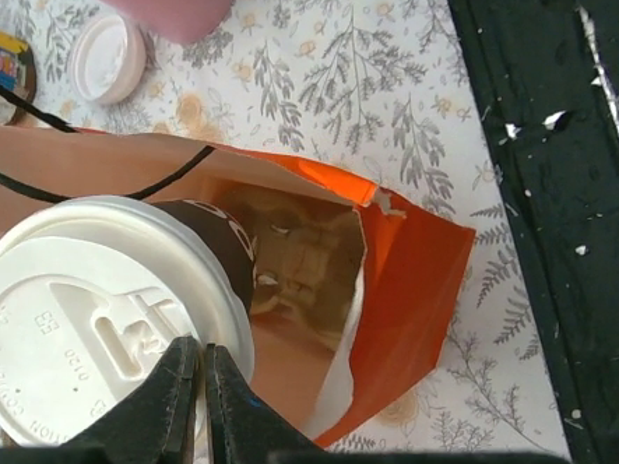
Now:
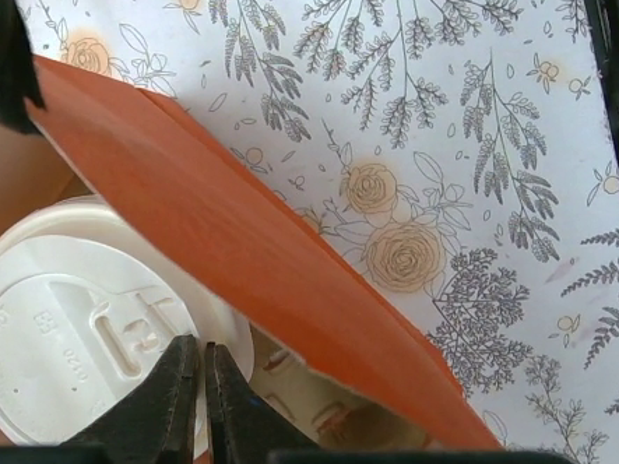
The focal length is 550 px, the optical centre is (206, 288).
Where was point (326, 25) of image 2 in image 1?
[316, 84]
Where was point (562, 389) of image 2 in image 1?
[462, 322]
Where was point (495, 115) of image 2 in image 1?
[412, 132]
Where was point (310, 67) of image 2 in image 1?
[306, 108]
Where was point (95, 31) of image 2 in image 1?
[195, 92]
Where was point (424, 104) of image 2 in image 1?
[370, 127]
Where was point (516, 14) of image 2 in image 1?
[424, 72]
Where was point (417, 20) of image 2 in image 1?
[366, 78]
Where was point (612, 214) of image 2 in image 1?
[490, 196]
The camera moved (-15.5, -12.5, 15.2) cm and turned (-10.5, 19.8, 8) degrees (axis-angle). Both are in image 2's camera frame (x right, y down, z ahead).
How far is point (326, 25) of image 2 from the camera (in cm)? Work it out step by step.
In image 1: (316, 84)
Lens distortion: small
Corrected for the turn = (316, 84) rotated by (10.5, -19.8, -8) degrees = (85, -42)
Parallax in x = 85 − 326 = -241 px
Pixels from centre = 85 − 206 = -121 px
Depth = (focal length × move right − pixels from centre × move ahead) / parallax = (550 × (-15.5) − (-121) × 15.2) / (-241) = (-8525 − (-1839.2)) / (-241) = -6685.8 / (-241) = 27.7 cm
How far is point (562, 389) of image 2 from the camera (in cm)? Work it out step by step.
In image 1: (462, 322)
Lens distortion: small
Corrected for the turn = (462, 322) rotated by (10.5, -19.8, -8) degrees = (252, 201)
Parallax in x = 252 − 562 = -310 px
Pixels from centre = 252 − 206 = 46 px
Depth = (focal length × move right − pixels from centre × move ahead) / parallax = (550 × (-15.5) − 46 × 15.2) / (-310) = (-8525 − 699.2) / (-310) = -9224.2 / (-310) = 29.8 cm
